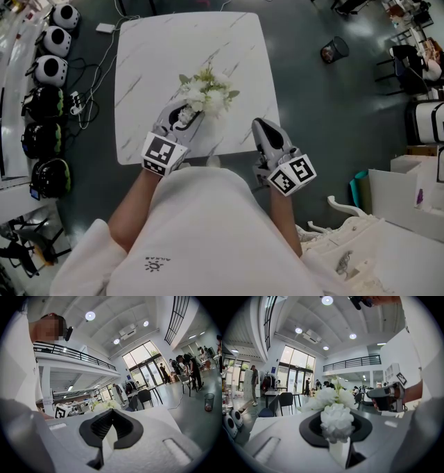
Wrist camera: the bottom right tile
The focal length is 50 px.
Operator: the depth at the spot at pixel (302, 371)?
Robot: roughly 4.67 m
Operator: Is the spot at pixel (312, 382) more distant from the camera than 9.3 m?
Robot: no
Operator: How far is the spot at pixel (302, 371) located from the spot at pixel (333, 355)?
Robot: roughly 3.86 m
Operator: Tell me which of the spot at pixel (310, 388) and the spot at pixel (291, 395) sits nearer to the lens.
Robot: the spot at pixel (291, 395)
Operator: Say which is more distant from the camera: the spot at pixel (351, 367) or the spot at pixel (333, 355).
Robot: the spot at pixel (333, 355)
